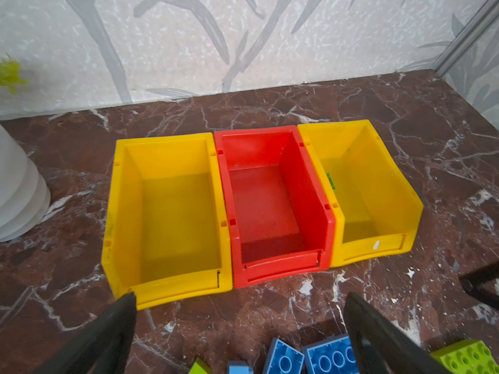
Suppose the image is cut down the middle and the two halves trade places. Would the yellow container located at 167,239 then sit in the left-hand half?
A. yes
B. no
B
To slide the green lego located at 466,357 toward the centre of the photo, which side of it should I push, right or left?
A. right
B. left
A
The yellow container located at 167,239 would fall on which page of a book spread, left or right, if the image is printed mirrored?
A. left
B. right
B
